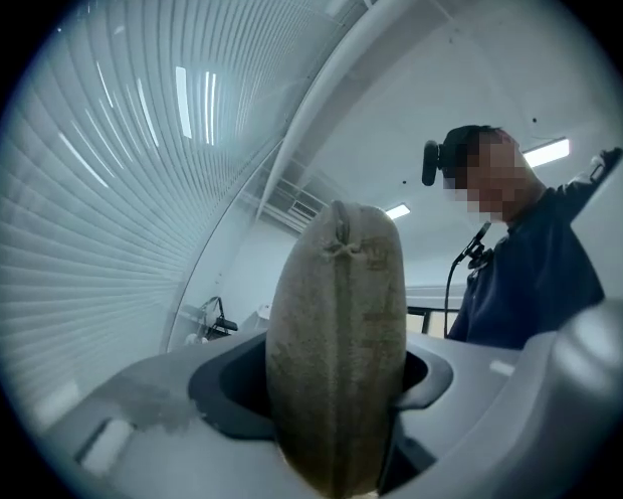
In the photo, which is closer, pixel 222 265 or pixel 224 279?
pixel 222 265

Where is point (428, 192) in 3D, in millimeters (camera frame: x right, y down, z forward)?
(1884, -931, 1990)

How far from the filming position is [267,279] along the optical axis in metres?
3.025

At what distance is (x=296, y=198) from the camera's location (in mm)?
3265

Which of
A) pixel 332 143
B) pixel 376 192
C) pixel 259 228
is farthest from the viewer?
pixel 259 228

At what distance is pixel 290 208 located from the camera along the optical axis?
2919 mm

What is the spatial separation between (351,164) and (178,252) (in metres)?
2.431

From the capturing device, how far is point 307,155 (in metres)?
2.272

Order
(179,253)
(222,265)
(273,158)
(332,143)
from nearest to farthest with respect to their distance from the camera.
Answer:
(179,253)
(273,158)
(222,265)
(332,143)

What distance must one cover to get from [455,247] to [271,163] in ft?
10.469

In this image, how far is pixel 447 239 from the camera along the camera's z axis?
7.453ft

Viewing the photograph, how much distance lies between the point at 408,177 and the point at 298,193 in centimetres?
212.1

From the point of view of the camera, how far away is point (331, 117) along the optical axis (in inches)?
62.53

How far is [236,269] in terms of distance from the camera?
107.76 inches

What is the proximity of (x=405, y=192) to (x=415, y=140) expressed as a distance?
94.3 centimetres

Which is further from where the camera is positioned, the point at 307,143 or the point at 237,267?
the point at 237,267

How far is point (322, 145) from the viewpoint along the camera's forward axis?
6.633ft

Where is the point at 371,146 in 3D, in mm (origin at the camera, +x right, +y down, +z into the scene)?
(807, -1425, 1764)

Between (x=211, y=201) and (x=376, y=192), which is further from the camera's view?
(x=376, y=192)

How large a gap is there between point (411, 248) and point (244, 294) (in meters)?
3.574

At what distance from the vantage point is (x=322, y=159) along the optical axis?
89.03 inches

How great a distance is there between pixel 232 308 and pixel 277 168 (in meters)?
2.500

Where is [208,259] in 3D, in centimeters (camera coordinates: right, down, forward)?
(-69.4, 6.3, 92.1)
